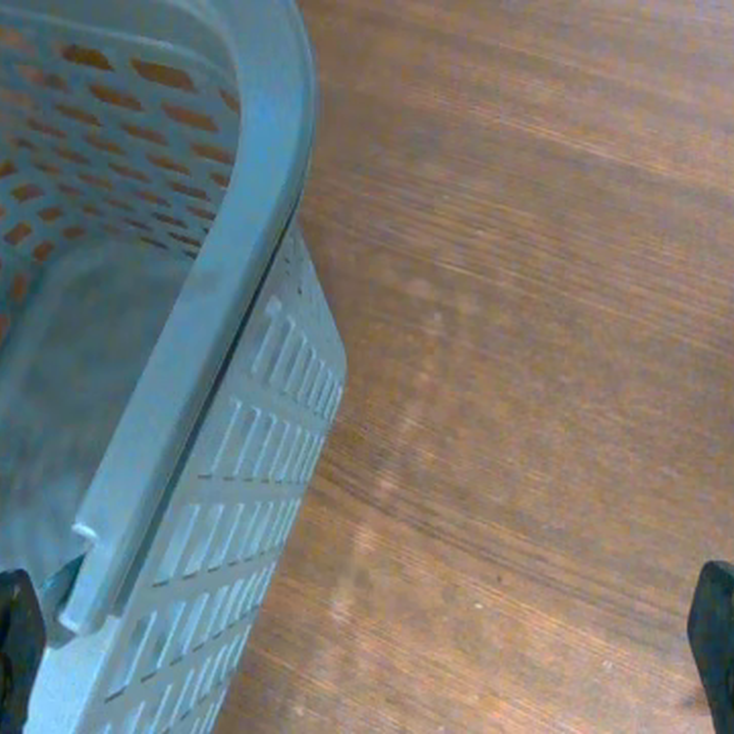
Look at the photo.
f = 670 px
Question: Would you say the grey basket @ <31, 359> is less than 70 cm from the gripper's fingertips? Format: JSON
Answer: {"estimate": true}

